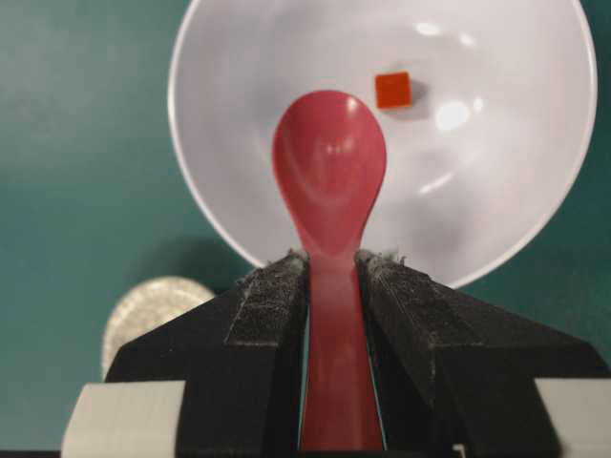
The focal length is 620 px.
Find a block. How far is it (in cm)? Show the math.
Position in the image: (393, 90)
Opposite edges: (393, 72), (393, 109)
Size in the image = 109 - 72 = 37 px
Physical size ≈ 1.5 cm
Distance = focal length · physical size / size in the image = 620 · 1.5 / 37 = 25.1 cm
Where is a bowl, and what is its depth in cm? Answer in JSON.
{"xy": [496, 172], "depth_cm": 24.7}
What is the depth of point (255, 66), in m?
0.26
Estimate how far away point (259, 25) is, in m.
0.26
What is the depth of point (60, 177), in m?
0.31
